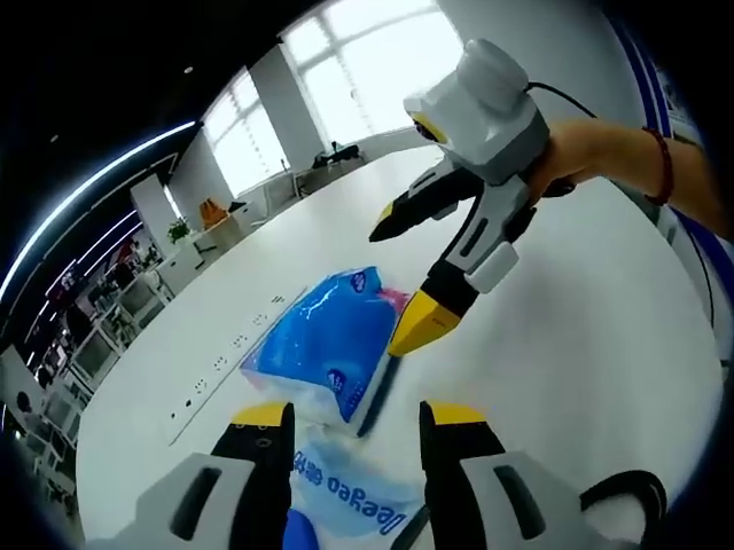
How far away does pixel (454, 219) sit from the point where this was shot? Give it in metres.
0.36 metres

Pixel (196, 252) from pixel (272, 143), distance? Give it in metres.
1.80 metres

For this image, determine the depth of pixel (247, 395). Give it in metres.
0.21 metres

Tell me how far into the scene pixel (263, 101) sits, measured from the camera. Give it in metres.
2.26 metres

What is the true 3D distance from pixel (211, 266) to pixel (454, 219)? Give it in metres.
0.79 metres

